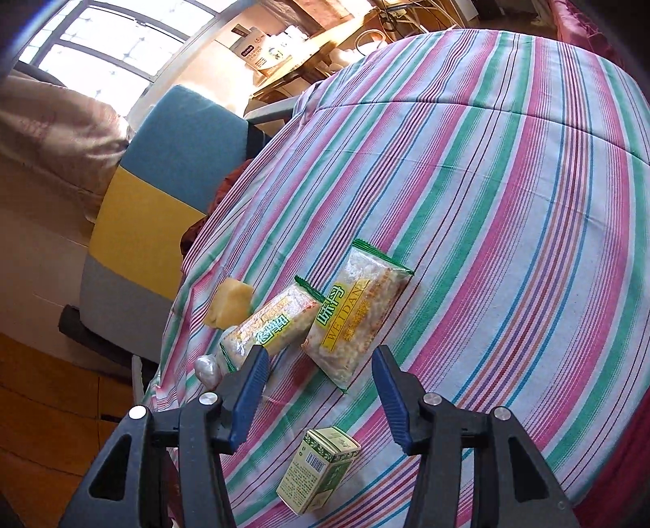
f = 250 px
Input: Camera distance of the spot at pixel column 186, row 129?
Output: Maybe 67.1 centimetres.
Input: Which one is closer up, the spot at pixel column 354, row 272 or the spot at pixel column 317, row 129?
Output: The spot at pixel column 354, row 272 is in front.
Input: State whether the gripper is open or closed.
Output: The gripper is open.
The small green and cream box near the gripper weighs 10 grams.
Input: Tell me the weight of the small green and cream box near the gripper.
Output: The small green and cream box weighs 10 grams.
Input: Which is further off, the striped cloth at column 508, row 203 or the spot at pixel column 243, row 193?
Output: That would be the spot at pixel column 243, row 193.
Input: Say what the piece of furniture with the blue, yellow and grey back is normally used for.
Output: Sitting on.
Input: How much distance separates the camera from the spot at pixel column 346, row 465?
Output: The spot at pixel column 346, row 465 sits about 14.8 centimetres away.
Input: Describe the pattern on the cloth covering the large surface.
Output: It has multicoloured stripes in pink, green, blue and white.
